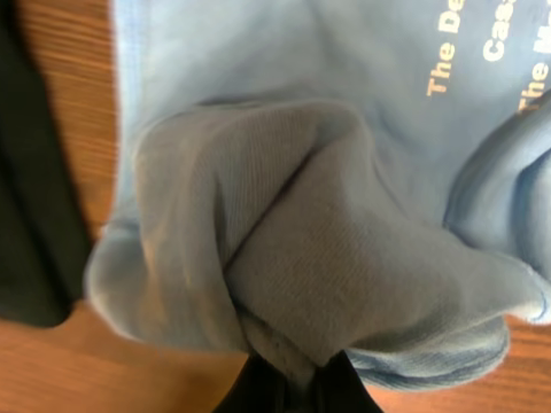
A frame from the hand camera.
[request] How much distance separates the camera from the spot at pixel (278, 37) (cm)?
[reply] The spot at pixel (278, 37) sits about 16.0 centimeters away.
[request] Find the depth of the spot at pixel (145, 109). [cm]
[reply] Close to 17.4 centimeters.
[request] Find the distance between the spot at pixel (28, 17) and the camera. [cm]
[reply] I'd say 18.6 centimeters.
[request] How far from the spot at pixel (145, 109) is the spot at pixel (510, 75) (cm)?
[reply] That's roughly 15.7 centimeters.
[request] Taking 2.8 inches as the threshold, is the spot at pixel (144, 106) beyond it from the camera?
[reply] Yes.
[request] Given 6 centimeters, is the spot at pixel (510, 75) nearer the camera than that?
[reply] No.
